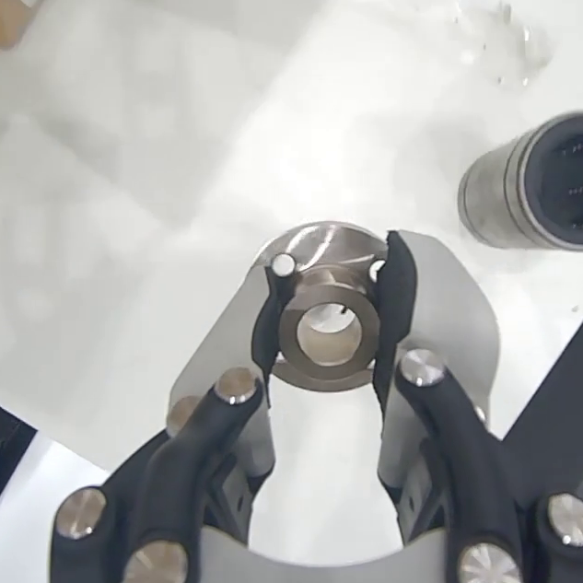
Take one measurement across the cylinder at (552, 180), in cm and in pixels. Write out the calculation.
Real size ~ 4.5 cm
Edges: (552, 120), (552, 247)
Apparent size = 247 - 120 = 127 px
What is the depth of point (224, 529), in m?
0.075
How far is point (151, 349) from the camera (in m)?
0.229
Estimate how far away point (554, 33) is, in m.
0.217
